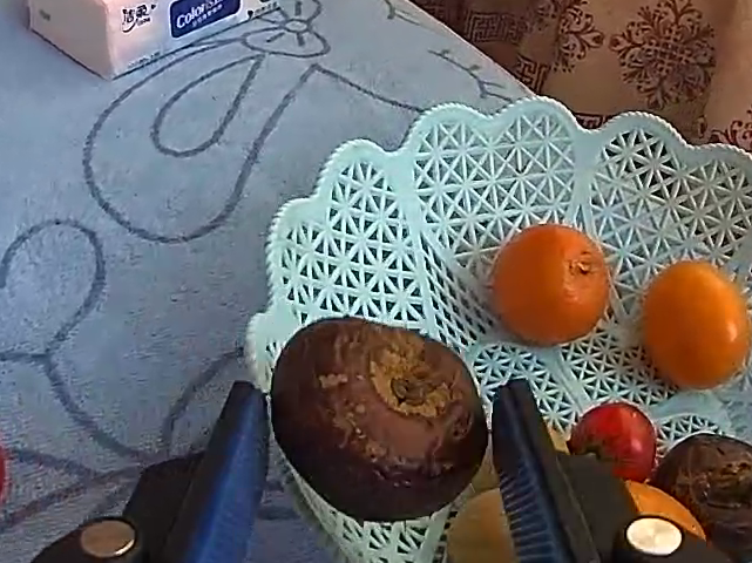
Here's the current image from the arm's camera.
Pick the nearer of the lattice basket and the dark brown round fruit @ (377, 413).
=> Pretty sure it's the dark brown round fruit.
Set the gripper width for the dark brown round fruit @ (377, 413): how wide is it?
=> The dark brown round fruit @ (377, 413): about 3.5 cm.
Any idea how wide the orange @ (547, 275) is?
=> About 3.9 cm.
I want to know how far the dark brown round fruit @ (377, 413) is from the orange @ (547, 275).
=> approx 12.4 cm
